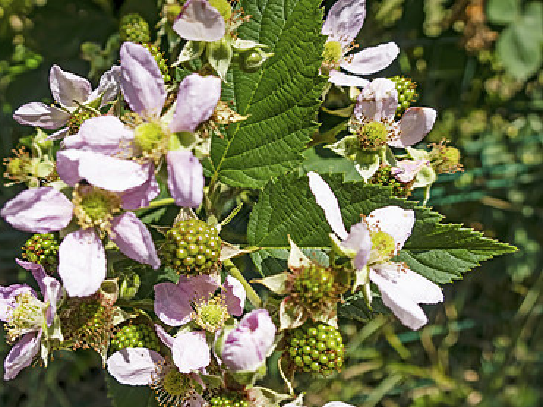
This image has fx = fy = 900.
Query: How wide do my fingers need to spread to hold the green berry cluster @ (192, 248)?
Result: It's about 0.012 m across.
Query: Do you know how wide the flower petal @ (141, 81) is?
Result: About 0.008 m across.
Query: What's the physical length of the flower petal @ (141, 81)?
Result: Around 0.016 m long.
